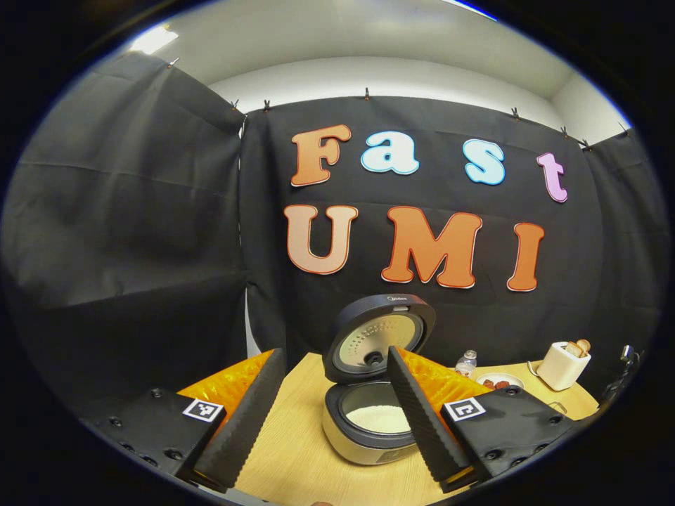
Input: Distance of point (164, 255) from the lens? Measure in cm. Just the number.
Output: 56.7
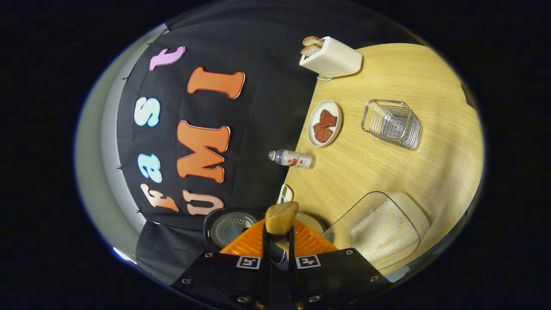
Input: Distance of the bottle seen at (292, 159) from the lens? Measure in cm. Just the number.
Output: 51.9
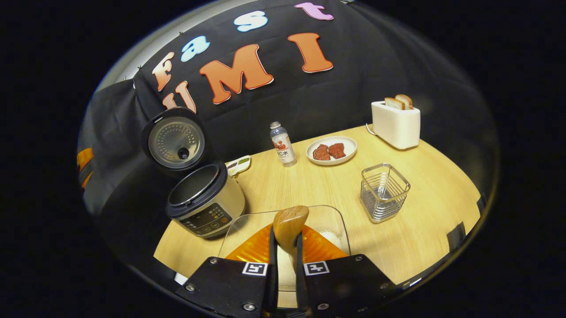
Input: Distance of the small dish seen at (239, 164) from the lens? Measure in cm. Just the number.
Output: 74.2
